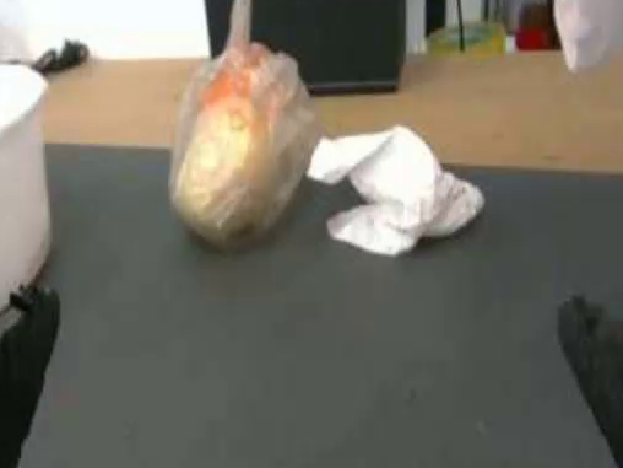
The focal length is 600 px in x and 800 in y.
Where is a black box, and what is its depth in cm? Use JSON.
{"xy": [328, 7], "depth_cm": 59.2}
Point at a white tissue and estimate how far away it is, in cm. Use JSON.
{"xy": [413, 195], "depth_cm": 36.7}
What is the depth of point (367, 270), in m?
0.370
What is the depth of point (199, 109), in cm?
41.6
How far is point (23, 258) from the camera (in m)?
0.408
